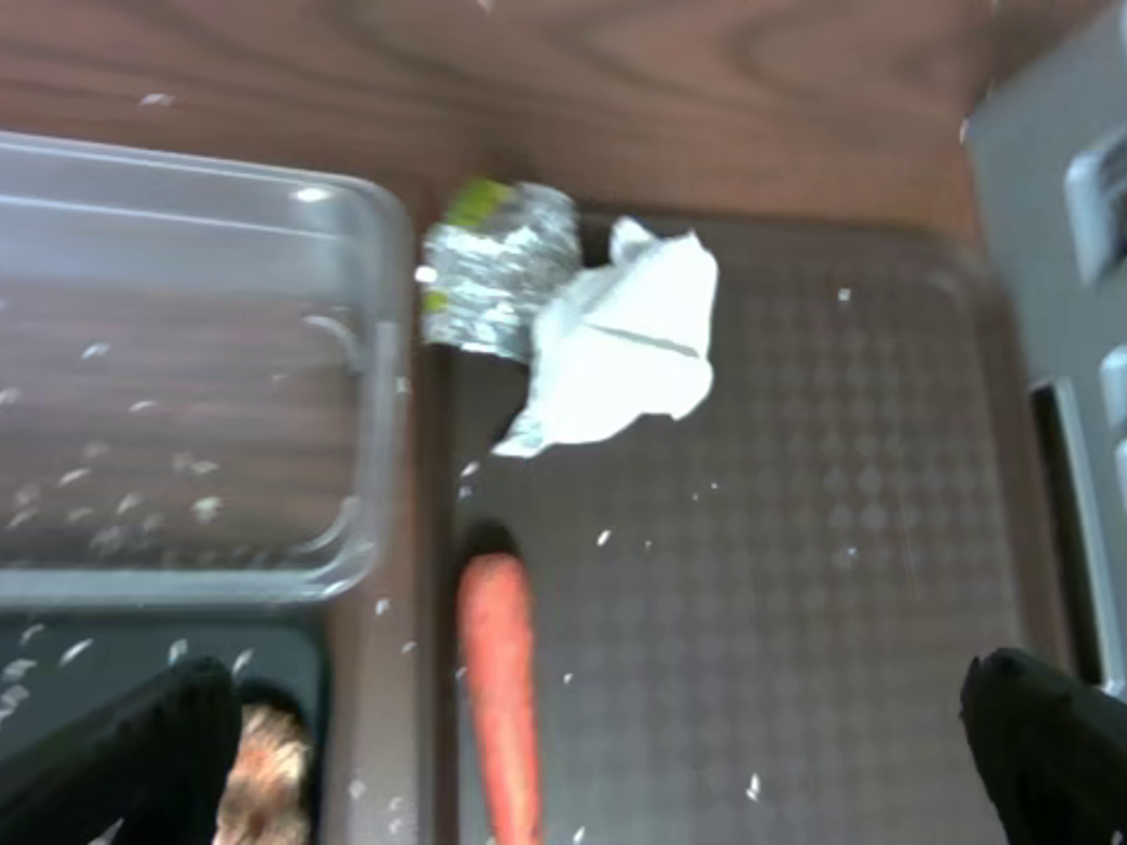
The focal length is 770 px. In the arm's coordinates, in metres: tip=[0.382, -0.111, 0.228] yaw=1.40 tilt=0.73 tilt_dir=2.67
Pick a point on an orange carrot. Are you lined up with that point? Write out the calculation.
Orange carrot: at (496, 634)
Going straight down, the gripper lands at: (464, 633)
Error right in the picture ≈ 0.011 m
Error up in the picture ≈ 0.000 m
Picture right, in the arm's axes = (cos(yaw), sin(yaw)) = (cos(1.40), sin(1.40)) = (0.170, 0.985)
Picture up, in the arm's axes = (-sin(yaw), cos(yaw)) = (-0.985, 0.170)
Move = error right × picture right + error up × picture up = 0.011 × (0.170, 0.985) + 0.000 × (-0.985, 0.170) = (0.002, 0.011) m
New position = tip + move = (0.382, -0.111) + (0.002, 0.011) = (0.384, -0.100) m
Distance to move = √(0.002² + 0.011²) = 0.011 m
Lined up (within 0.02 m)? 0.011 < 0.02, so yes
